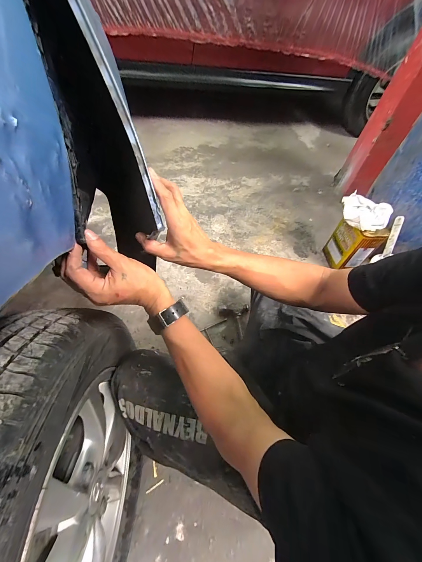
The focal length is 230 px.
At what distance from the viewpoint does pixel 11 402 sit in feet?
0.714

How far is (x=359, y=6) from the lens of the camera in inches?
54.60

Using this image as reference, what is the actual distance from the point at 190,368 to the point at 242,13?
6.230 ft

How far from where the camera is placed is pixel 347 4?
4.390 ft

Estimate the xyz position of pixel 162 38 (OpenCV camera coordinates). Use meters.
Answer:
(-0.291, -1.455, 1.320)

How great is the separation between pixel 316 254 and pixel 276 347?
0.765 meters

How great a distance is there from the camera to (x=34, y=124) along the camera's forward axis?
0.198m

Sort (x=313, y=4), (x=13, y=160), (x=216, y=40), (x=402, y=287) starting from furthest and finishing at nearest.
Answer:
(x=216, y=40)
(x=313, y=4)
(x=402, y=287)
(x=13, y=160)

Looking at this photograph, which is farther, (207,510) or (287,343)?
(207,510)

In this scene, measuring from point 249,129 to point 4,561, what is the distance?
8.284 ft

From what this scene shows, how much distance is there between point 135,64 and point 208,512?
223.5 cm

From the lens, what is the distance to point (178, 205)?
1.140 feet

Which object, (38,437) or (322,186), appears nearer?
(38,437)

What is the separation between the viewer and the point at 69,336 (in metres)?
0.307

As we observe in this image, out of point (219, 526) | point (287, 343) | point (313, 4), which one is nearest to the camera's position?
point (287, 343)

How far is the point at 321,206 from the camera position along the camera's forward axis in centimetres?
134.4

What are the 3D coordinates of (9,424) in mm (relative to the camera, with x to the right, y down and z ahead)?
(-180, 129, 208)

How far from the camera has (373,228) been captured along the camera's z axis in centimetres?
84.7

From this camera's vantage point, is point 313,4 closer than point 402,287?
No

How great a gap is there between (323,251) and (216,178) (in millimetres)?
876

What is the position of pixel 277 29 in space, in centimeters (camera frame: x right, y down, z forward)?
(39.5, -150.8, 131.7)

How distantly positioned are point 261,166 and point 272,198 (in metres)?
0.449

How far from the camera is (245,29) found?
1.324 meters
